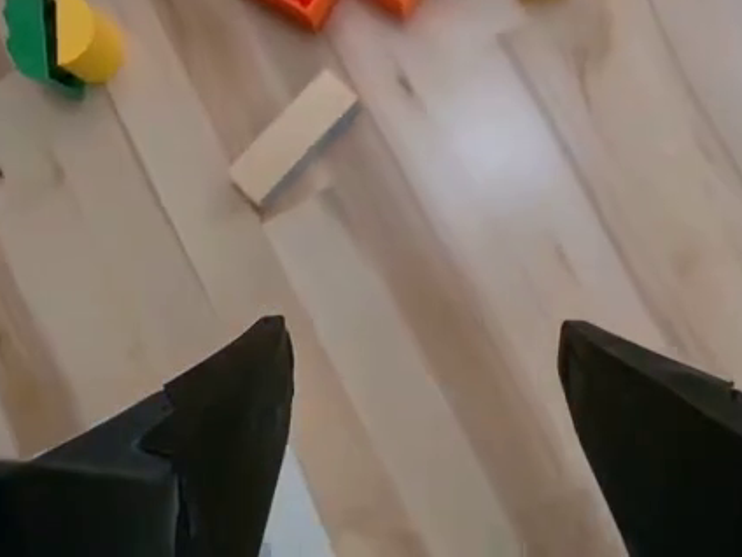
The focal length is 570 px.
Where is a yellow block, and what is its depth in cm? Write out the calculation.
Pixel: (91, 49)
Edge pixels: (87, 5), (90, 84)
Size in the image = sqrt((90 - 87)^2 + (84 - 5)^2) = 79 px
Real size: about 4.0 cm
Distance from the camera = focal length * real size / size in the image = 570 * 4.0 / 79 = 28.9 cm
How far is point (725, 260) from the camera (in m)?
0.284
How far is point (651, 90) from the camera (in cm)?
29.1
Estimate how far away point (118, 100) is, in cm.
31.7
